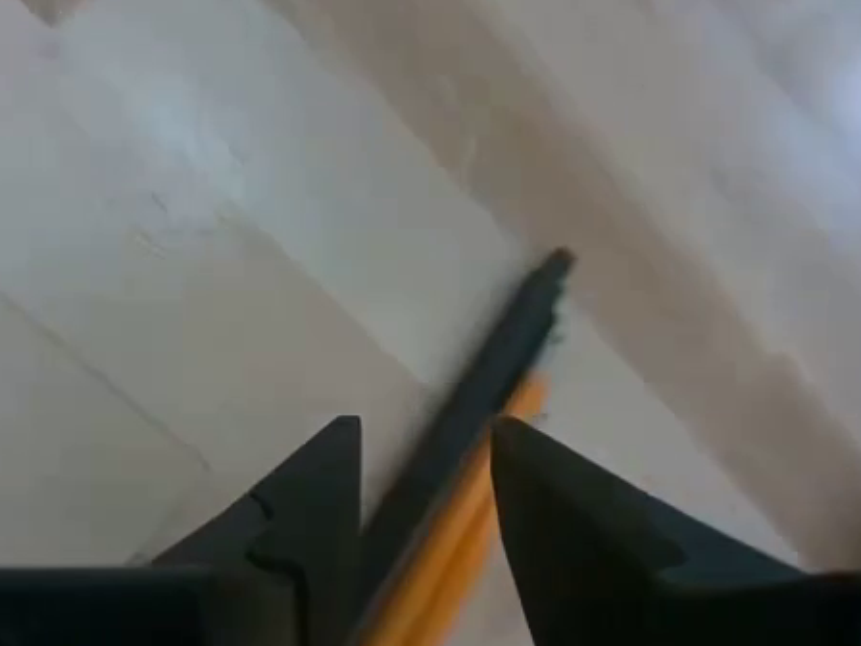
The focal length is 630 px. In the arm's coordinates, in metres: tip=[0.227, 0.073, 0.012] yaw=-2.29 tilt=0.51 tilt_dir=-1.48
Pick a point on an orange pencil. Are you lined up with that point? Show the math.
Orange pencil: pixel (473, 502)
Spot straight below the gripper: (361, 416)
Offset right in the picture ≈ 0.025 m
Offset up in the picture ≈ -0.021 m
Picture right, in the arm's axes = (cos(yaw), sin(yaw)) = (cos(-2.29), sin(-2.29)) = (-0.659, -0.752)
Picture up, in the arm's axes = (-sin(yaw), cos(yaw)) = (0.752, -0.659)
Move = offset right × picture right + offset up × picture up = 0.025 × (-0.659, -0.752) + (-0.021) × (0.752, -0.659) = (-0.032, -0.005) m
Goal = tip + move = (0.227, 0.073) + (-0.032, -0.005) = (0.195, 0.068) m
Length of the move = √((-0.032)² + (-0.005)²) = 0.032 m
Lined up (within 0.02 m)? 0.032 ≥ 0.02, so no
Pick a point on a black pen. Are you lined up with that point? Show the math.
Black pen: pixel (492, 375)
Spot straight below the gripper: (361, 416)
Offset right in the picture ≈ 0.032 m
Offset up in the picture ≈ 0.008 m
Picture right, in the arm's axes = (cos(yaw), sin(yaw)) = (cos(-2.29), sin(-2.29)) = (-0.659, -0.752)
Picture up, in the arm's axes = (-sin(yaw), cos(yaw)) = (0.752, -0.659)
Move = offset right × picture right + offset up × picture up = 0.032 × (-0.659, -0.752) + 0.008 × (0.752, -0.659) = (-0.015, -0.029) m
Goal = tip + move = (0.227, 0.073) + (-0.015, -0.029) = (0.212, 0.044) m
Length of the move = √((-0.015)² + (-0.029)²) = 0.033 m
Lined up (within 0.02 m)? 0.033 ≥ 0.02, so no
